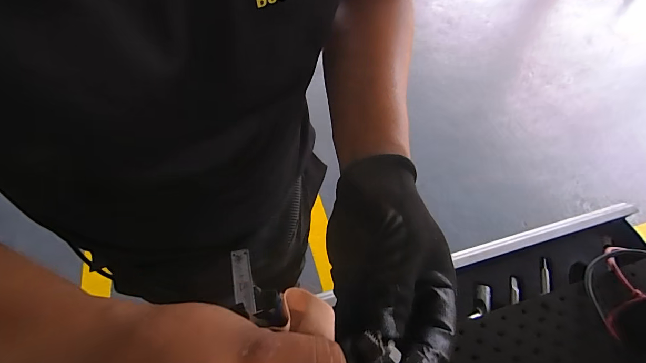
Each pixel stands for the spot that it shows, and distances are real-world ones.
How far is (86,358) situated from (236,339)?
0.203 ft

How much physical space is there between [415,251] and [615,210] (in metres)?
0.41

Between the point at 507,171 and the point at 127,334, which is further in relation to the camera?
the point at 507,171

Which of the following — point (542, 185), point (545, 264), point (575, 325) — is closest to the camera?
point (575, 325)

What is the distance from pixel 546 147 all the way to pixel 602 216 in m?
1.44

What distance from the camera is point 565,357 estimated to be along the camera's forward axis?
0.29 meters

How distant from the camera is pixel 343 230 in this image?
25.0cm

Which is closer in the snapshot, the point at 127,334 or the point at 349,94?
the point at 127,334

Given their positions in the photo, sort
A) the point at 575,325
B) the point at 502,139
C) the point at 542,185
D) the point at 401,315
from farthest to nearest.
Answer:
the point at 502,139 → the point at 542,185 → the point at 575,325 → the point at 401,315

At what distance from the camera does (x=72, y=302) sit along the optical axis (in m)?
0.16

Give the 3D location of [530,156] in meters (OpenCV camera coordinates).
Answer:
(1.005, -0.121, 1.637)

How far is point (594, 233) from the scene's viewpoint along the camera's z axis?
18.61 inches

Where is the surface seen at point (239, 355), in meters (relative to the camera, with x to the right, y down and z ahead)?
(-0.036, 0.074, 0.144)

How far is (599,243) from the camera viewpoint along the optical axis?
456 mm

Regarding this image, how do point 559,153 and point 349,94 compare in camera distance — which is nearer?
point 349,94

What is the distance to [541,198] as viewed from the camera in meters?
1.47

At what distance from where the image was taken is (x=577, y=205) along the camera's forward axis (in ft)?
4.67

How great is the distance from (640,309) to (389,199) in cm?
26.4

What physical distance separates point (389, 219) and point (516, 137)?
1743mm

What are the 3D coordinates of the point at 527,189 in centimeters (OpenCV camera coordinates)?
(91.5, 3.7, 151.5)

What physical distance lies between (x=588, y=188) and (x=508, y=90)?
66.3 centimetres

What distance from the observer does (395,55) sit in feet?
1.05

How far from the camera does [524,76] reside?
192.5 cm
